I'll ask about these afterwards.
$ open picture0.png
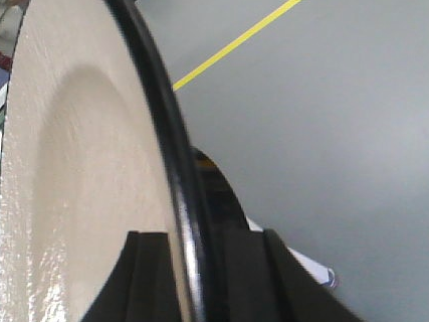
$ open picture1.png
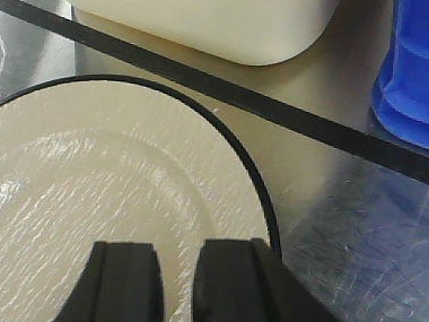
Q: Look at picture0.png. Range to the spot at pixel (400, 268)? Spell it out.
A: one hundred thirty centimetres
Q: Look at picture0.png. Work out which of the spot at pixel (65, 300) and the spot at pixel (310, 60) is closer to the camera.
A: the spot at pixel (65, 300)
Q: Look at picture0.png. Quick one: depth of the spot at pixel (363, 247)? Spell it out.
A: one hundred thirty-nine centimetres
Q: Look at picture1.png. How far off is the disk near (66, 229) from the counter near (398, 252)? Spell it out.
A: nineteen centimetres
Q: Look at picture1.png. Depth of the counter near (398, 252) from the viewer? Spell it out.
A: thirty-two centimetres
